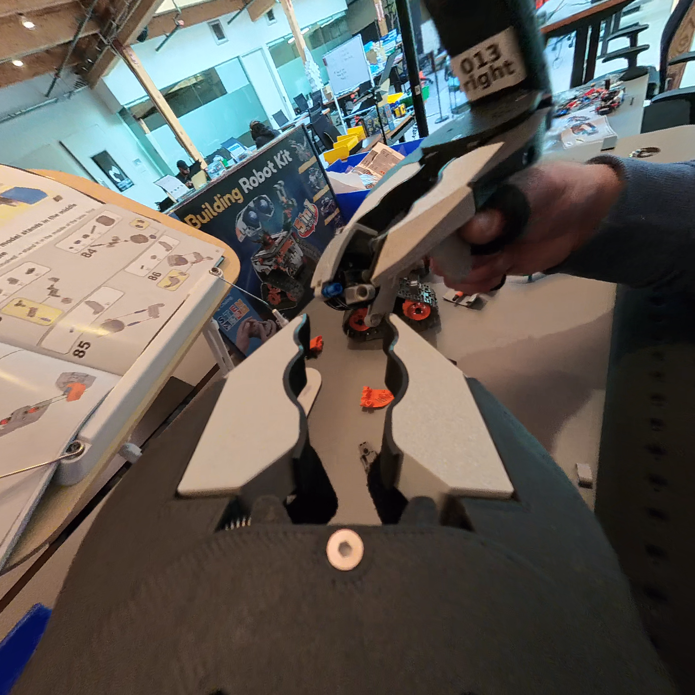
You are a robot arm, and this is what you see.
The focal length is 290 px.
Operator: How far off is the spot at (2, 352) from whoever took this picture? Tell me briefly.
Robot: 0.189 m, roughly.
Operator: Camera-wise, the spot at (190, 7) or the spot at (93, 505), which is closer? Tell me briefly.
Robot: The spot at (93, 505), it seems.
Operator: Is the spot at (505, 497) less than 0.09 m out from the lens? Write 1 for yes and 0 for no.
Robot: 1
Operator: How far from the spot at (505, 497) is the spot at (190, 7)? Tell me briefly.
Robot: Looks like 7.906 m.
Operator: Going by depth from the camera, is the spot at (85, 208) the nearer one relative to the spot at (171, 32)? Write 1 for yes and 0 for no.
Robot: 1
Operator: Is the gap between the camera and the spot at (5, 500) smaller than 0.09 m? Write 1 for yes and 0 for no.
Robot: 0
